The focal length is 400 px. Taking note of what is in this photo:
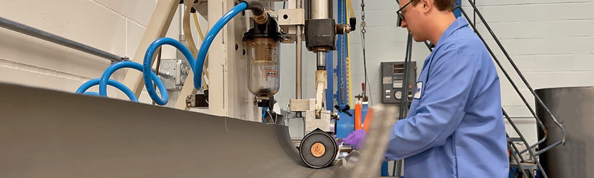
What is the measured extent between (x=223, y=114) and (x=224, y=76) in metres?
0.08

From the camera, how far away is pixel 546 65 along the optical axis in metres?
3.73

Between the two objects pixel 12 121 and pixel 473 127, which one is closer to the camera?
pixel 12 121

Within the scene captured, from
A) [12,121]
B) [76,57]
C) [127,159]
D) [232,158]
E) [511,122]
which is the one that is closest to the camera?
[12,121]

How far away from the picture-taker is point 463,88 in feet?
3.06

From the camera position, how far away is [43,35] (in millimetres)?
970

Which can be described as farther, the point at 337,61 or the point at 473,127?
the point at 337,61

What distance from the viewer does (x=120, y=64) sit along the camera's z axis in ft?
3.06

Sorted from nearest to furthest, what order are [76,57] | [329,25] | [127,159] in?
[127,159] < [329,25] < [76,57]

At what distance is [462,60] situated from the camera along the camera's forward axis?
0.95m

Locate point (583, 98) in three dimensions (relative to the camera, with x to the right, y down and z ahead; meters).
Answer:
(1.65, 0.05, 2.30)

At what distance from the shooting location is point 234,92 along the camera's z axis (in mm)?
899

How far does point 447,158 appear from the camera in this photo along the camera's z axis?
98 centimetres

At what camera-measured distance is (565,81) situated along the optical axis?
3.70m

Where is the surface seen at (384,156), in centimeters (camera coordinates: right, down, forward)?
(22, 17, 101)

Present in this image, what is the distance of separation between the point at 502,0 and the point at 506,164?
131 inches

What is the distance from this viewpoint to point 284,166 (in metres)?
0.77

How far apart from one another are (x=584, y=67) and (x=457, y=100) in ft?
11.7

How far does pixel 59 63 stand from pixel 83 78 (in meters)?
0.12

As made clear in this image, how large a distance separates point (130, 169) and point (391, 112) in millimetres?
637

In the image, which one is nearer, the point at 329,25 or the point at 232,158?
the point at 232,158

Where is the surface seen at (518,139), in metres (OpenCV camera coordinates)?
(1.24, 0.28, 2.25)

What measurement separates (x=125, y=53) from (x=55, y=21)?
36cm
